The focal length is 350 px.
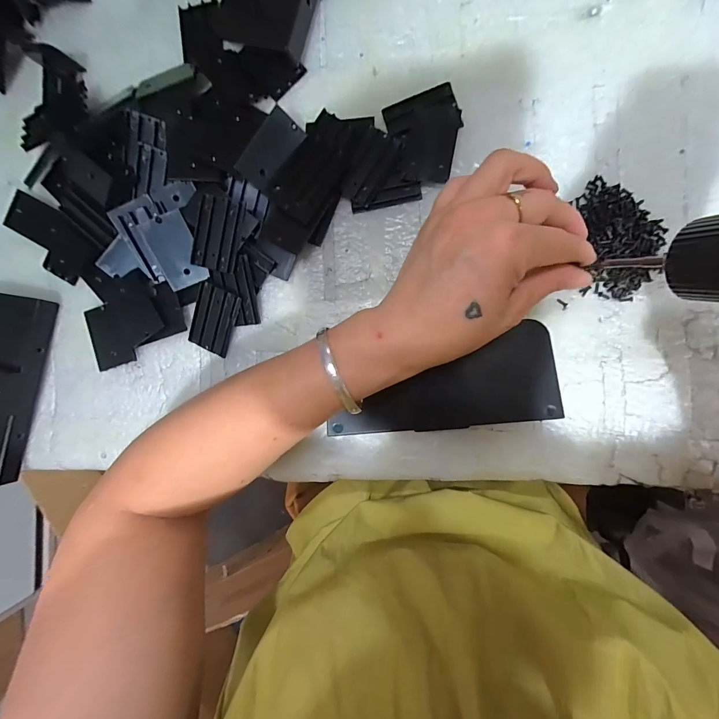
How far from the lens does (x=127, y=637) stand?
16.6 cm

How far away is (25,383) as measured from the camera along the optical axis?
30.7cm

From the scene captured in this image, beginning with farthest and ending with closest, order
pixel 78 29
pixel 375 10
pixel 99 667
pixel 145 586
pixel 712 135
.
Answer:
pixel 78 29 > pixel 375 10 > pixel 712 135 > pixel 145 586 > pixel 99 667

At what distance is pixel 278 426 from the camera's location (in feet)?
0.659

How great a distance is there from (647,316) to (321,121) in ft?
0.932

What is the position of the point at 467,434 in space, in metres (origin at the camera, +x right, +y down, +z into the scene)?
(0.083, 0.058, 0.267)

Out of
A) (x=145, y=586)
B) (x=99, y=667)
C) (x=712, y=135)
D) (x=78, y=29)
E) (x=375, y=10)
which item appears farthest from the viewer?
(x=78, y=29)

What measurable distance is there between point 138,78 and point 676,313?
46.3 cm

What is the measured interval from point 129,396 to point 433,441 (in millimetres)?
263

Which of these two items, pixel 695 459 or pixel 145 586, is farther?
pixel 695 459

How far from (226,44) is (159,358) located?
0.266 metres

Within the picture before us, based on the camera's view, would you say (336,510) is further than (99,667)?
Yes

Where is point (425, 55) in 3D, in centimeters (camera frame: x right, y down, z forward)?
(5.1, -23.6, 27.2)

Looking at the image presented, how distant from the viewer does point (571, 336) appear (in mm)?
259

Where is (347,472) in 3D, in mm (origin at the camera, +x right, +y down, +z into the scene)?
(-10, 93, 288)

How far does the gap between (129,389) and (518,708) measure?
1.099 ft

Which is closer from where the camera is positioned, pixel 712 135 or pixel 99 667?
pixel 99 667

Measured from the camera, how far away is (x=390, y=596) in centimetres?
19.9

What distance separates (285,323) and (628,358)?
0.259 m

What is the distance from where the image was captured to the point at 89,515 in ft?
0.635

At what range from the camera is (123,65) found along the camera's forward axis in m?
0.301

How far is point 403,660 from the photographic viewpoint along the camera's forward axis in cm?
16.6

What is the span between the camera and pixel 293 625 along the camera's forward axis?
19.2cm
